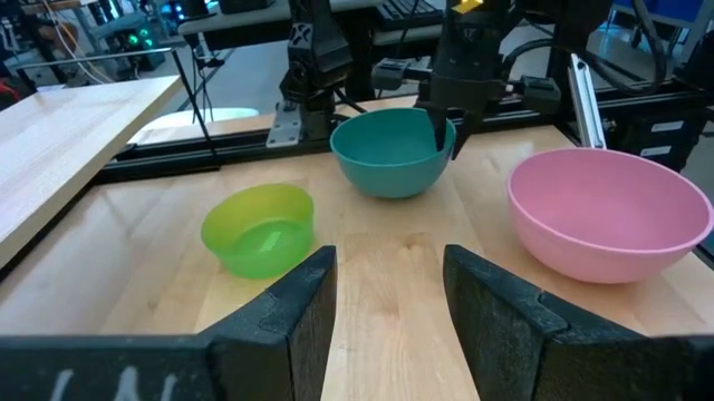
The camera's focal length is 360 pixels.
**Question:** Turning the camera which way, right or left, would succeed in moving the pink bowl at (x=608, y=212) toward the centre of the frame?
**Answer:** Right

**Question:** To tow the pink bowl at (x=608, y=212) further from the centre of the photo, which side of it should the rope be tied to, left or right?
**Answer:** Right

